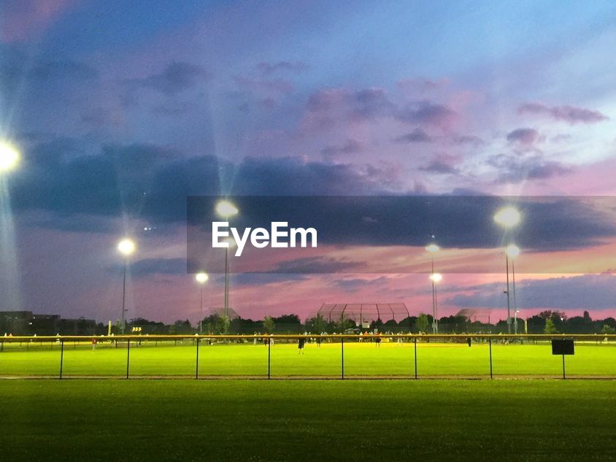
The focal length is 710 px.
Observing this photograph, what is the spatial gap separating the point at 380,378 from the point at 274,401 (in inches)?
342

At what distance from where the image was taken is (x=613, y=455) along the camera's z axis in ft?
30.2

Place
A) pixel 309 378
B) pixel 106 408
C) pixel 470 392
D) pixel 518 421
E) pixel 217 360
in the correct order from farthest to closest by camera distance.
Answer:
pixel 217 360 → pixel 309 378 → pixel 470 392 → pixel 106 408 → pixel 518 421

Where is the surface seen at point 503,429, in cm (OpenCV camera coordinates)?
(323, 329, 1157)

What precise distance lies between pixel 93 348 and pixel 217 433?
54071 mm

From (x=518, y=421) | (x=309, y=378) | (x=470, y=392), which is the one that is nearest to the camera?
(x=518, y=421)

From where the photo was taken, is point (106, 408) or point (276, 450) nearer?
point (276, 450)

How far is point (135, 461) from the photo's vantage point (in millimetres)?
9064

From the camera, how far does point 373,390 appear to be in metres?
19.2

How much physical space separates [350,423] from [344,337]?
37.6ft

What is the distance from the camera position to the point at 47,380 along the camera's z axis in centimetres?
2334

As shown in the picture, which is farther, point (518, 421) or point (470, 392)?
point (470, 392)

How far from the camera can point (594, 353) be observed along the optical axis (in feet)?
170

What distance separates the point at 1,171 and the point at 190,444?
3667cm

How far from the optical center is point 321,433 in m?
11.3

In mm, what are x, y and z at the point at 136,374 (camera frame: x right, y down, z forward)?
(-6386, 5364, 26390)

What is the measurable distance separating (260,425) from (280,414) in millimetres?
1703

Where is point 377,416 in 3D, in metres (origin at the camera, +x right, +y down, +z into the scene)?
(1.35, 3.58, 13.54)

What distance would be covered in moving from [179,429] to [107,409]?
369cm

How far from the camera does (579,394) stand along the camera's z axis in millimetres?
17781

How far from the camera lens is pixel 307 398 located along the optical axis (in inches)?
675

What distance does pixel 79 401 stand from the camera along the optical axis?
54.0 feet
